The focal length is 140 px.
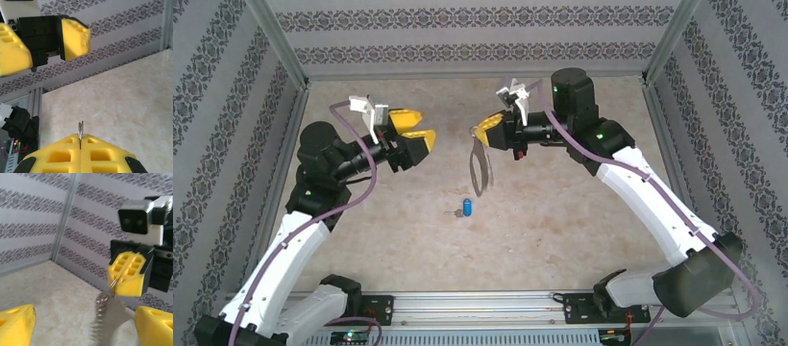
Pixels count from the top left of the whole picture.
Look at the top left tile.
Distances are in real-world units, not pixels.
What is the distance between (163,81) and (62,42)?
20.60 inches

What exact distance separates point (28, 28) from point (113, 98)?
0.467 meters

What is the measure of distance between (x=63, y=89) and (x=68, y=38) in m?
0.551

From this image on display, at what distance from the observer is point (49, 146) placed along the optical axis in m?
0.073

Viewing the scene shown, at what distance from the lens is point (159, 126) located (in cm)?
45.4

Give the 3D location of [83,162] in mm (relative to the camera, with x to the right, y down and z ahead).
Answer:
(-1, 32, 60)

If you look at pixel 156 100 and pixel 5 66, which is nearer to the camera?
pixel 5 66

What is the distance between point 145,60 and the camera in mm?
729

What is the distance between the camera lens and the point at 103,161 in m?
0.061

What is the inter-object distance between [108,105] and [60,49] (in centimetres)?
39.9

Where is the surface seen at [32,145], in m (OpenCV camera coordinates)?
(-0.198, 0.218, 0.508)

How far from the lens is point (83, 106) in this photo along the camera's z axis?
0.604 m

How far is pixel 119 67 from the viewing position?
744 mm

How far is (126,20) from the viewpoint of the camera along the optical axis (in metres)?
0.687

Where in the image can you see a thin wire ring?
(80,127)

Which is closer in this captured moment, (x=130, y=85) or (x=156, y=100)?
(x=156, y=100)

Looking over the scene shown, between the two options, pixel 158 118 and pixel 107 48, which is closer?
pixel 158 118

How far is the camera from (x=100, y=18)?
654 mm
